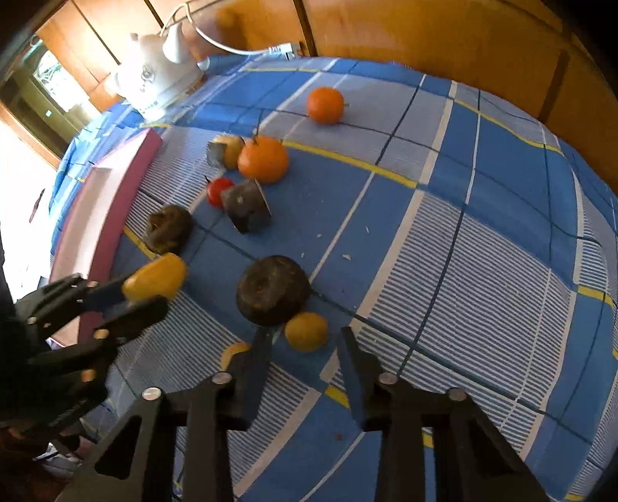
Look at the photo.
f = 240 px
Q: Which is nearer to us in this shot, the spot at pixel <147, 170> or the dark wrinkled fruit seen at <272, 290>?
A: The dark wrinkled fruit seen at <272, 290>
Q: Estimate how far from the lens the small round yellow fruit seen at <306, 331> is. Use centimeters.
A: Approximately 12.3 cm
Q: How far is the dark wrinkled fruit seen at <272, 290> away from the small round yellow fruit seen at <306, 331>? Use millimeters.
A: Approximately 29 mm
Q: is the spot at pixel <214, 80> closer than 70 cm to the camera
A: Yes
